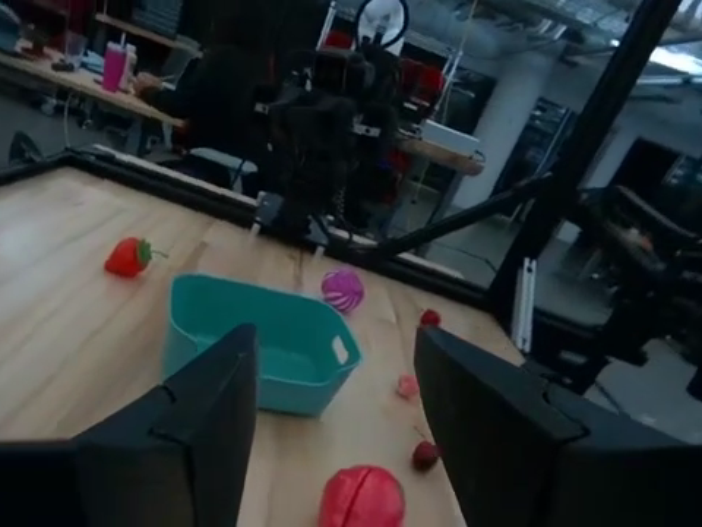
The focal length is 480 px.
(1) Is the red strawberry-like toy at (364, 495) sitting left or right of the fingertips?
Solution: right
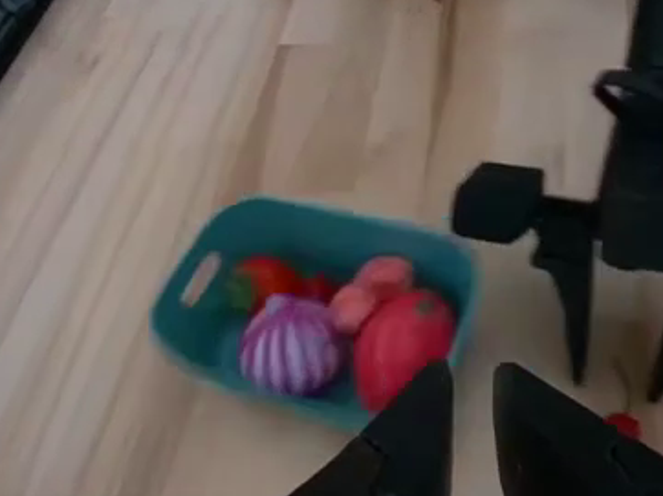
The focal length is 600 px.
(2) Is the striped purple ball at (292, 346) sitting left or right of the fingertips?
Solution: left
